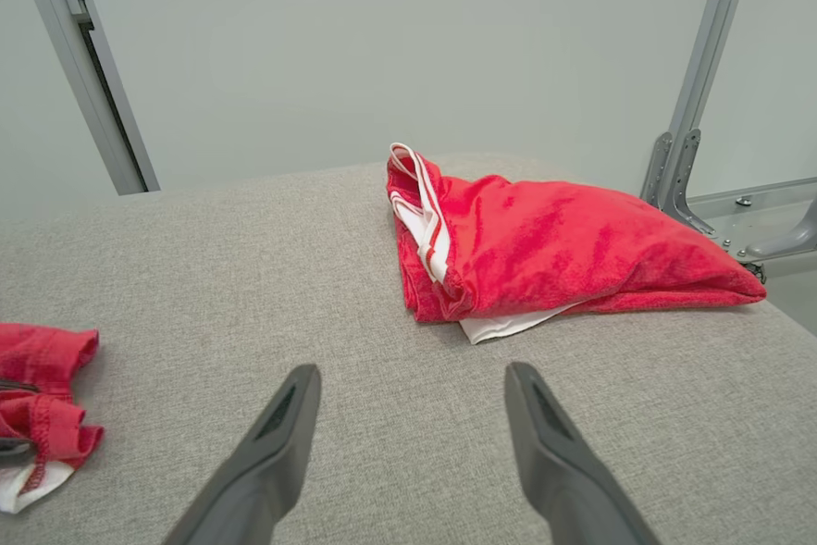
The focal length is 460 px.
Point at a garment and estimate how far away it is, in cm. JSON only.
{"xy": [526, 251], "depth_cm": 25.2}
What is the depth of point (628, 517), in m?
0.067
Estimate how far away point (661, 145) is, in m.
0.948
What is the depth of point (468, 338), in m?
0.235
